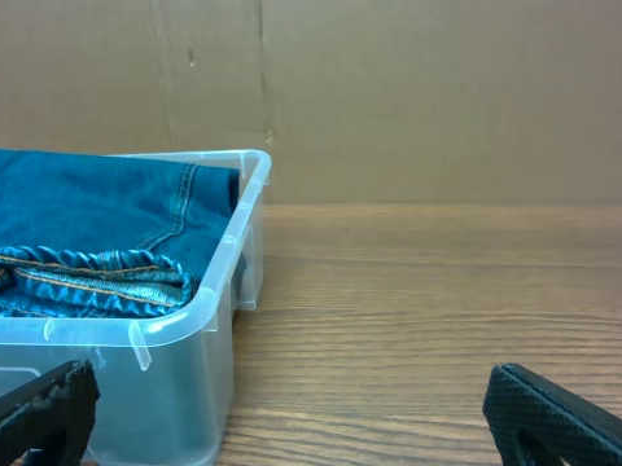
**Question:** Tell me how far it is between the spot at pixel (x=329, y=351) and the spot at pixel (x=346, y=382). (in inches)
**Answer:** 1.5 in.

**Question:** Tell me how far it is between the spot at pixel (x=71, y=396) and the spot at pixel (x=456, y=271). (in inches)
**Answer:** 17.1 in.

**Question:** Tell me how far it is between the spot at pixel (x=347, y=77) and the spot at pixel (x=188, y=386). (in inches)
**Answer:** 18.5 in.

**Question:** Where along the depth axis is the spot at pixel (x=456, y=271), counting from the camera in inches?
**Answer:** 18.3 in.

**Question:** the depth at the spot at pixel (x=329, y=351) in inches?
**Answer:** 14.3 in.

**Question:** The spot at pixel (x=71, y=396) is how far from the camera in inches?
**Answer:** 3.3 in.

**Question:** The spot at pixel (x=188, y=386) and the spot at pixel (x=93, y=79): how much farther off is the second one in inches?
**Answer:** 14.5 in.

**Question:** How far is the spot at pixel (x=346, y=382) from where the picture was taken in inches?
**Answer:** 13.1 in.

